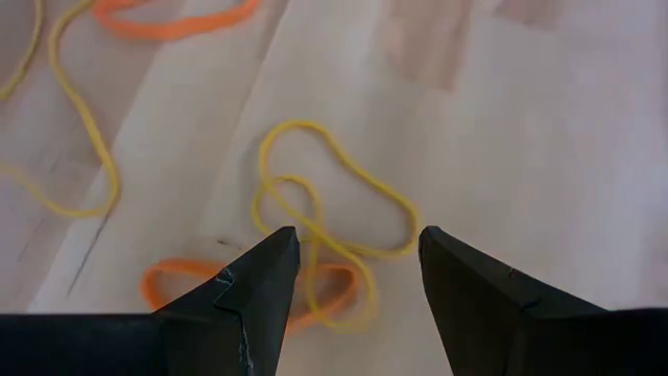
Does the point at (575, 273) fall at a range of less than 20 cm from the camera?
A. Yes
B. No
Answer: A. Yes
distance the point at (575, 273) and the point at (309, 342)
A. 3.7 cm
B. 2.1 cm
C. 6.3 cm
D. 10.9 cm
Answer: D. 10.9 cm
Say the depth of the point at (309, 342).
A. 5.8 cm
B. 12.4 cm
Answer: B. 12.4 cm
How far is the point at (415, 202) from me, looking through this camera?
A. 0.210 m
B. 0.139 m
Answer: B. 0.139 m
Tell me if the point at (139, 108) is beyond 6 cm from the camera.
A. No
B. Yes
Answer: B. Yes
